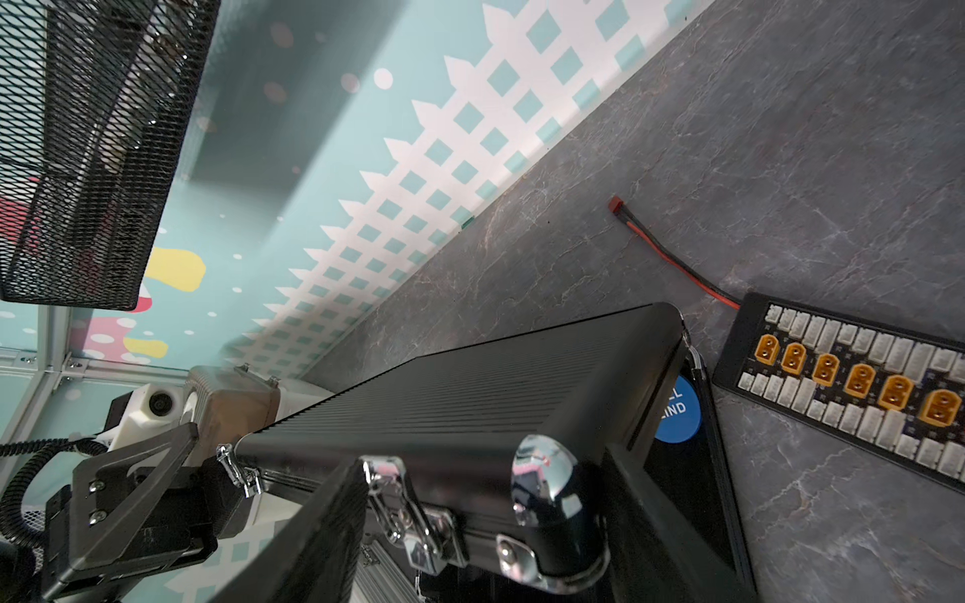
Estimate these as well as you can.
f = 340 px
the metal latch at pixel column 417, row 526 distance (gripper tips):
1.1 in
